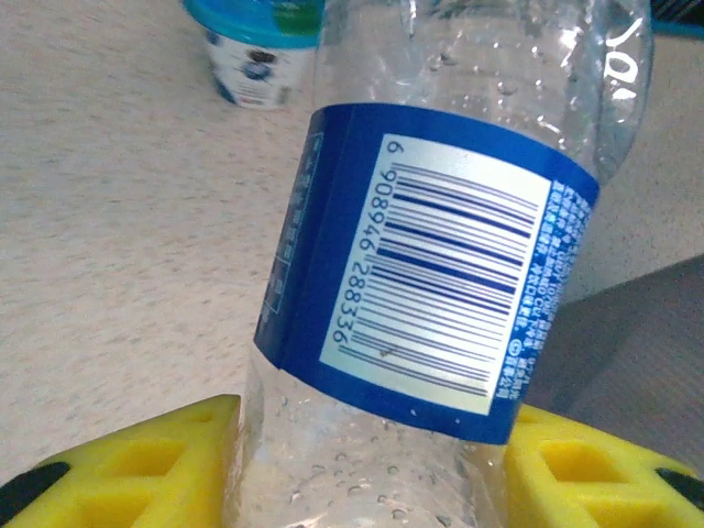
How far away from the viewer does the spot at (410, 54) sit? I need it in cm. The spot at (410, 54) sits about 6.8 cm away.
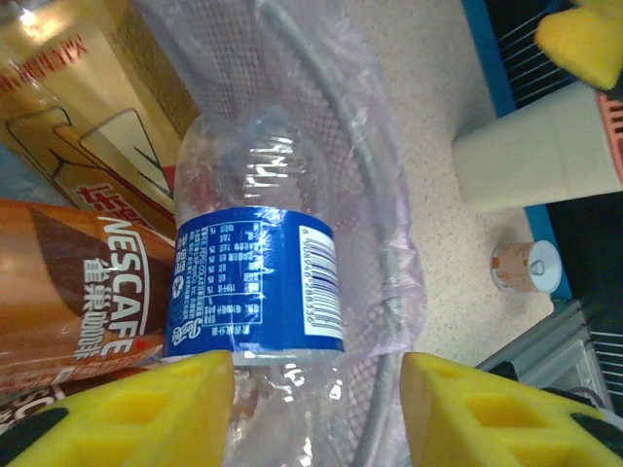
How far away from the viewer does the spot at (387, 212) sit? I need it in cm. The spot at (387, 212) sits about 12.7 cm away.
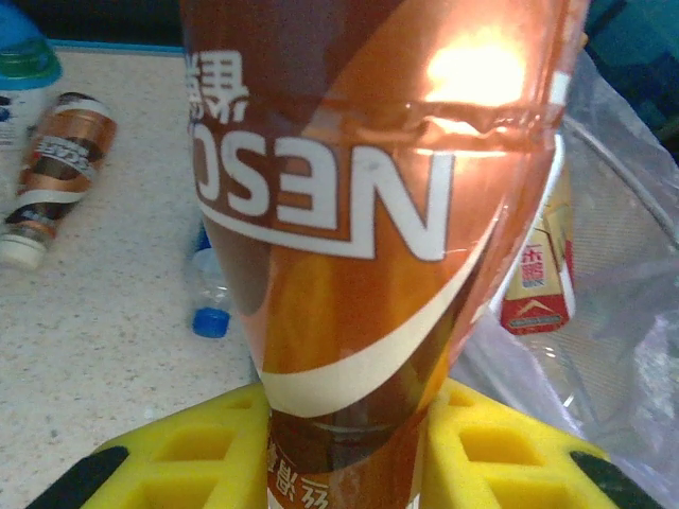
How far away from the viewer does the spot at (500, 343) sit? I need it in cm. The spot at (500, 343) sits about 13.7 cm away.
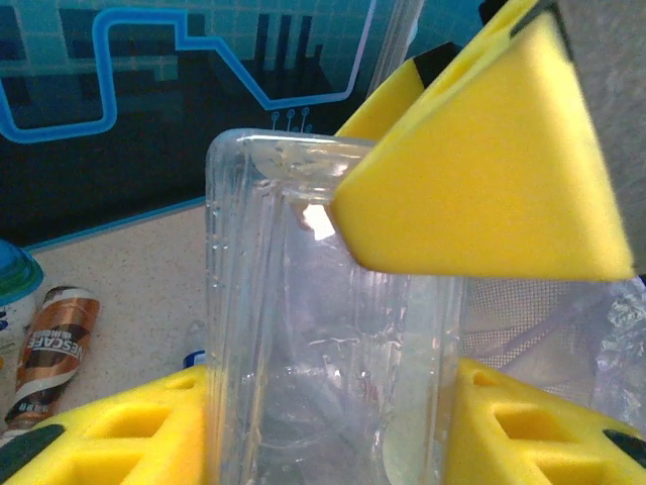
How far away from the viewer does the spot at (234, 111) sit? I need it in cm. The spot at (234, 111) sits about 65.5 cm away.
